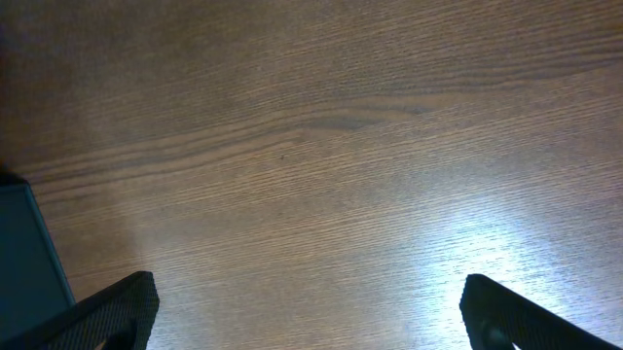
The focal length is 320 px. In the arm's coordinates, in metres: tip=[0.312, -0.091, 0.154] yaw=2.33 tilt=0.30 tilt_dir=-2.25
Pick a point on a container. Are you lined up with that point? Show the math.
Container: at (28, 242)
Spot straight below the gripper: (318, 190)
Gap right in the image ≈ -0.235 m
Gap up in the image ≈ -0.043 m
Image right, in the arm's axes = (cos(yaw), sin(yaw)) = (cos(2.33), sin(2.33)) = (-0.688, 0.725)
Image up, in the arm's axes = (-sin(yaw), cos(yaw)) = (-0.725, -0.688)
Move = gap right × image right + gap up × image up = -0.235 × (-0.688, 0.725) + (-0.043) × (-0.725, -0.688) = (0.193, -0.141) m
Target = tip + move = (0.312, -0.091) + (0.193, -0.141) = (0.505, -0.232) m
Length of the move = √(0.193² + (-0.141)²) = 0.239 m
Lined up (within 0.02 m)? 0.239 ≥ 0.02, so no
